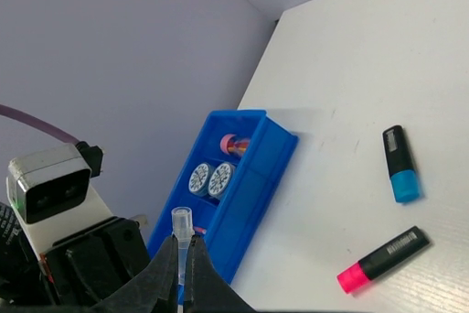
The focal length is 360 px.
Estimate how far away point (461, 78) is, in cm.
40.9
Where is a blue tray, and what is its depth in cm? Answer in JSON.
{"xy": [230, 220], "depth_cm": 57.6}
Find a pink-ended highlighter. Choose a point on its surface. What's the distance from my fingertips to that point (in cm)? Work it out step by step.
Where the fingertips would meet: pixel (184, 246), depth ≈ 14.9 cm
Pink-ended highlighter: pixel (407, 243), depth ≈ 37.4 cm
Forward = object depth − fingertip depth = 37.4 − 14.9 = 22.5 cm
Right of the fingertips ≈ 22.5 cm
Down from the fingertips ≈ 2.7 cm
Straight-line distance = √(forward² + right² + down²) = √(22.5² + 22.5² + 2.7²) = 31.9 cm
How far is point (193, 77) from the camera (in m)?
0.820
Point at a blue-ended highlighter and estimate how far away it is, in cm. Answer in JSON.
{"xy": [399, 158], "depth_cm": 41.9}
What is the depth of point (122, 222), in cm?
23.9
